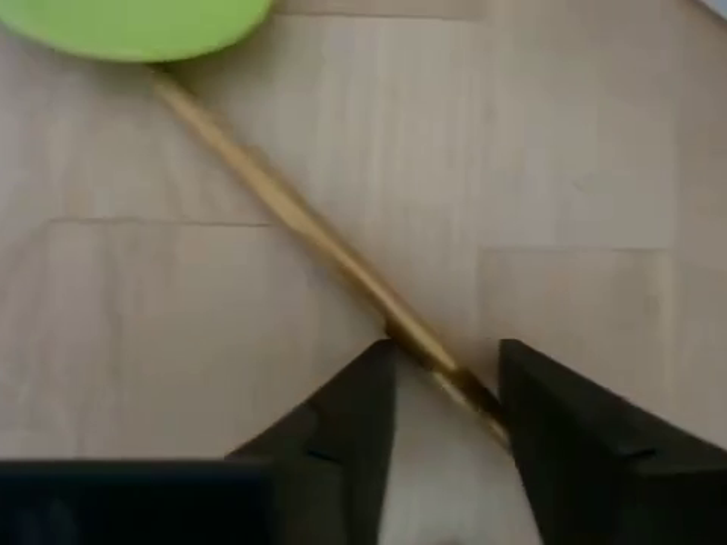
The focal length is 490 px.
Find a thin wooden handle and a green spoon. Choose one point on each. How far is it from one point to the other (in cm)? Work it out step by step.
Thin wooden handle: pixel (409, 330), depth ≈ 10.0 cm
Green spoon: pixel (132, 31), depth ≈ 9.1 cm
Difference across the image ≈ 7.7 cm
Depth difference = 10.0 - 9.1 = 0.9 cm
Distance = √(difference across the image² + depth difference²) = √(7.7² + 0.9²) = 7.8 cm
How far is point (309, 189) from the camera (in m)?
0.099
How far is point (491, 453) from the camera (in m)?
0.104
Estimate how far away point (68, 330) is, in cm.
9.6
